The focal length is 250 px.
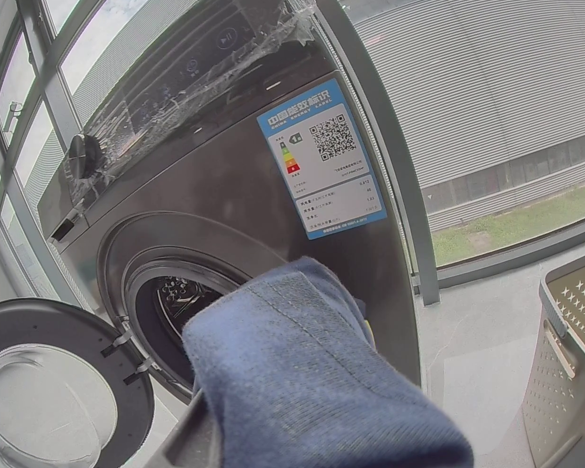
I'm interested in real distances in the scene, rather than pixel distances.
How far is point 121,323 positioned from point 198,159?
0.406 m

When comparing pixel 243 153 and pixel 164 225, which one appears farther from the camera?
pixel 164 225

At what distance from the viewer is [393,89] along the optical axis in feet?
2.626

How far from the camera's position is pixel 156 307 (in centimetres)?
42.2

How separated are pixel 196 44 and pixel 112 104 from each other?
0.126 m

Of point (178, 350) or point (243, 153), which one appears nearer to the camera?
point (243, 153)

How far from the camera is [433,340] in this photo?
2.399ft

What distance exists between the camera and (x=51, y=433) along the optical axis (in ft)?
0.668

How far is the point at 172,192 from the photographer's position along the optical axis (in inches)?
8.98

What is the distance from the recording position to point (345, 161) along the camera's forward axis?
0.597ft

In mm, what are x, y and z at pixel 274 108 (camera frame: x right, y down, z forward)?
(-11, -96, 177)

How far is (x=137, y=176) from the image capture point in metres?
0.229

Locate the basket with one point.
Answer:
(584, 375)

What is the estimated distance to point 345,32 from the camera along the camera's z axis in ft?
2.086

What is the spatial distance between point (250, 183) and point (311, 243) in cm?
7.3

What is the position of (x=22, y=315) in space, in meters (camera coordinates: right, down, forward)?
(-0.462, 0.144, 0.248)

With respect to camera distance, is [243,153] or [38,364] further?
[38,364]

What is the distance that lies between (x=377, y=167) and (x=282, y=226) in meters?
0.091
